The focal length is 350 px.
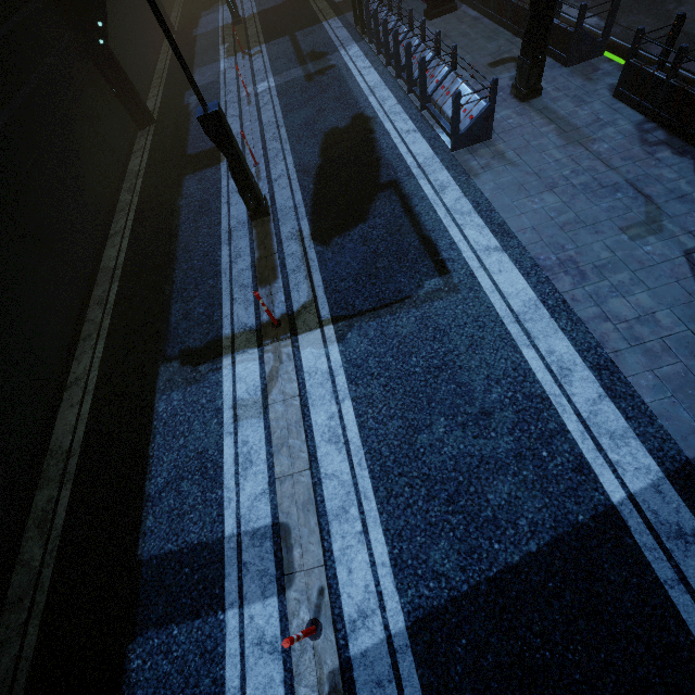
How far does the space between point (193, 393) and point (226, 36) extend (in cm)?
2098

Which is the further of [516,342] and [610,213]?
[610,213]

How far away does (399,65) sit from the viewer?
35.8ft

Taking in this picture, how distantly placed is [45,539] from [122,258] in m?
6.71

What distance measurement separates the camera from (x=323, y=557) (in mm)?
4555

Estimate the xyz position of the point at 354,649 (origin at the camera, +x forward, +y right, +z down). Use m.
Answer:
(4.03, 0.08, 3.51)

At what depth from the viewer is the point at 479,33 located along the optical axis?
38.6 ft

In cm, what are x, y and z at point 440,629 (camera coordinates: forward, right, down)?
(394, 105, 319)

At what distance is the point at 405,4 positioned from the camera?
48.4 ft

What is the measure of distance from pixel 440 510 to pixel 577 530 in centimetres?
157

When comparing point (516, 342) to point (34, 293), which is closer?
point (516, 342)

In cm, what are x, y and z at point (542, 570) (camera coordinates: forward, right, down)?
(401, 225, 258)

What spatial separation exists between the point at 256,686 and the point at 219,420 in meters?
3.52

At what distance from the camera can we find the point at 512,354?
5.48 m

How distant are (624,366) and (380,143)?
799cm

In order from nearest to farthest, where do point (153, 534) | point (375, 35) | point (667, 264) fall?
point (153, 534) → point (667, 264) → point (375, 35)

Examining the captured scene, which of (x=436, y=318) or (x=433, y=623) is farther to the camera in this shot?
(x=436, y=318)

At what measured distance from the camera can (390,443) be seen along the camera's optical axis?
5.16 metres

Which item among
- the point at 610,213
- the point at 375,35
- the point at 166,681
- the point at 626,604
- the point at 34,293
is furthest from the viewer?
the point at 375,35

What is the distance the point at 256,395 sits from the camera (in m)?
6.14

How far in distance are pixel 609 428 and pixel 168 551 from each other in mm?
6385

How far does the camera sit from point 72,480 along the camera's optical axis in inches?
237

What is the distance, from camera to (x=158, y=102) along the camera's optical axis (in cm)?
1512
